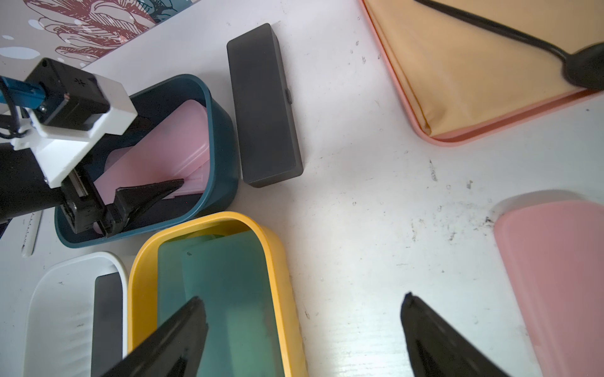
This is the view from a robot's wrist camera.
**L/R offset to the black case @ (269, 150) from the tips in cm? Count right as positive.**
-4.0

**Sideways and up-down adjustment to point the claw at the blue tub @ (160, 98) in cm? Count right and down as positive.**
(-18.9, -6.0)

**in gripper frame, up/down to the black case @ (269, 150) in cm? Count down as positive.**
-1.4

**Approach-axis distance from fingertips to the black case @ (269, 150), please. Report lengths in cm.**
17.5

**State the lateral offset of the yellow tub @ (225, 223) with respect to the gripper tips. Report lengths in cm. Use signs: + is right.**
-7.8

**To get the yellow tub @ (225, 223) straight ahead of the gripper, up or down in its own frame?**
down

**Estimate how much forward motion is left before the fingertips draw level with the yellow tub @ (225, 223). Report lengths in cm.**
11.1

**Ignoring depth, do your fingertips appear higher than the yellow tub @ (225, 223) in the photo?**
no

